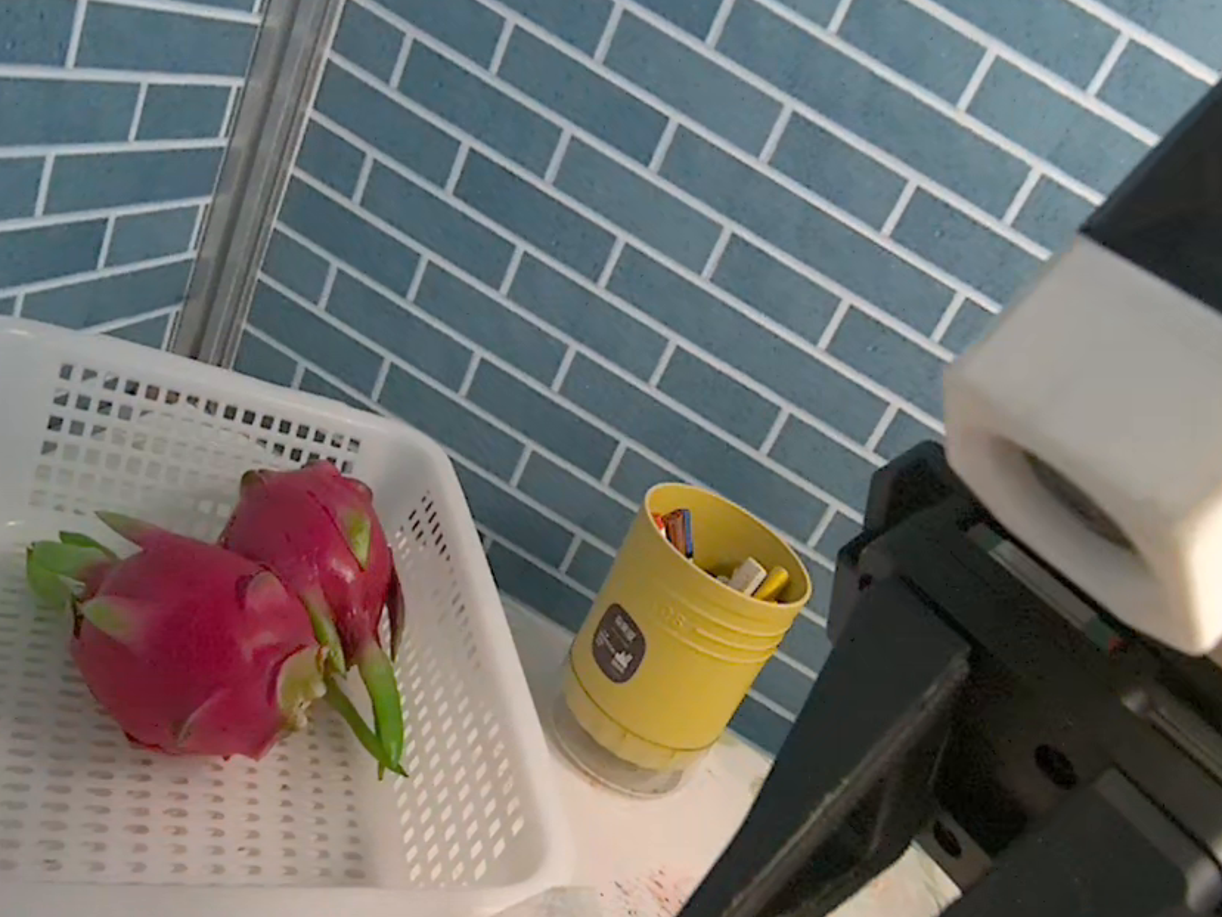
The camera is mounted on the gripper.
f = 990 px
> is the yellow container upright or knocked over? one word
Upright
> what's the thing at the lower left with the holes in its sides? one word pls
Basket
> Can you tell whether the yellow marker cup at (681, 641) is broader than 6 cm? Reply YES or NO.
YES
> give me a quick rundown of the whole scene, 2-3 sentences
Two dragon fruits sit in a white perforated plastic basket on a light surface, with a yellow container holding some small items to the right of it. Behind them is a blue brick-pattern wall with white grout lines and a metal strip in the corner. Part of a black gripper with a white piece on it fills the right side of the view.
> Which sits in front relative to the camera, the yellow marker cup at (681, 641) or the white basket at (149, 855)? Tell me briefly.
The white basket is nearer the lens.
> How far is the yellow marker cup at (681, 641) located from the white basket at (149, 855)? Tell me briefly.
Roughly 27.7 cm in a straight line.
